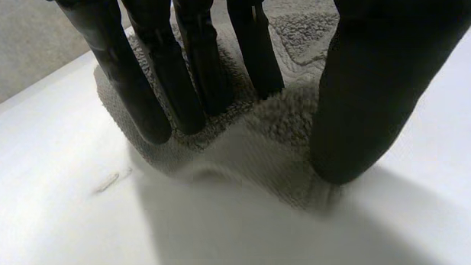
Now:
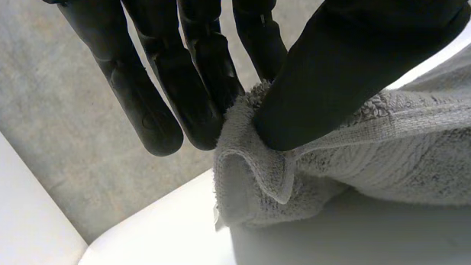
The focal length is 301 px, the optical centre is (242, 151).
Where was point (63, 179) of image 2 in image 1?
out of view
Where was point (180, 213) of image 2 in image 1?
[62, 81]
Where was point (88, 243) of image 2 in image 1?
out of view
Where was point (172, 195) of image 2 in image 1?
[57, 71]
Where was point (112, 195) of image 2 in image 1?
out of view
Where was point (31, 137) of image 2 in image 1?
out of view
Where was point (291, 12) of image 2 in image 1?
out of view
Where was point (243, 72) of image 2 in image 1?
out of view
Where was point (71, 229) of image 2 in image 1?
out of view
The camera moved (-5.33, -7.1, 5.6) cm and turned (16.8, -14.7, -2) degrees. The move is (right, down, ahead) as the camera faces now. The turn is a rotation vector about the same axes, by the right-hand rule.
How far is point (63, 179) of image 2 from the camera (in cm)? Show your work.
In image 1: out of view, so can't triangulate
Depth by eye ≈ 61.7 cm
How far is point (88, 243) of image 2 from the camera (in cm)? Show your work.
In image 1: out of view, so can't triangulate
Depth by eye ≈ 64.4 cm
